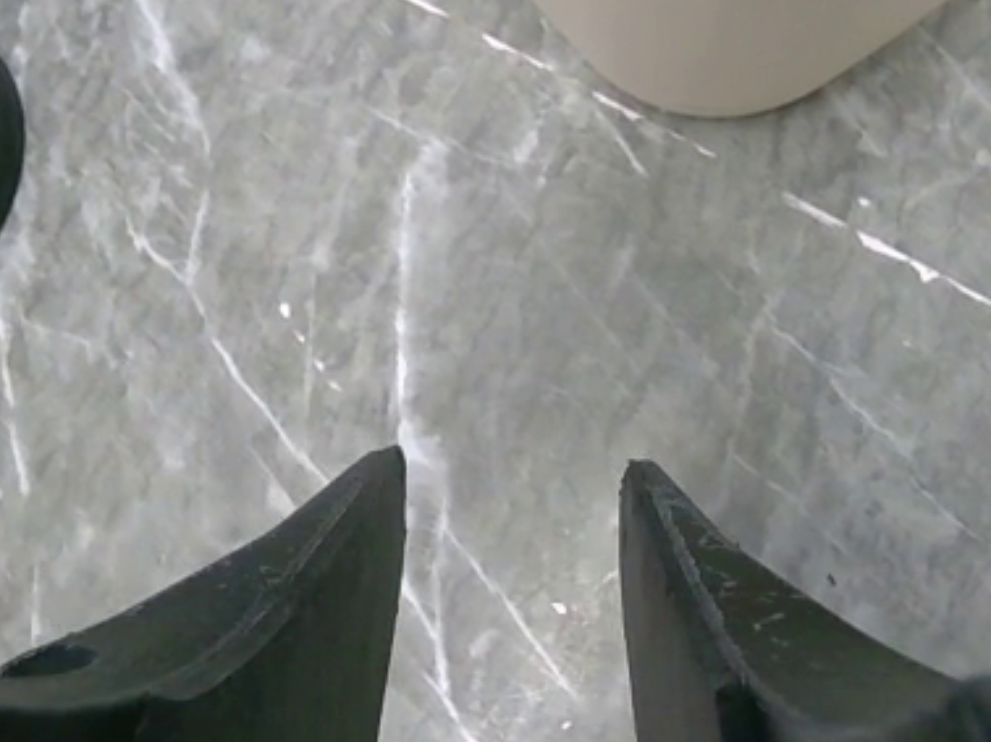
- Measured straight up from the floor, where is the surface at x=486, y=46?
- 0.0 cm
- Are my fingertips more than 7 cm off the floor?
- yes
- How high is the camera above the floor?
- 27.1 cm
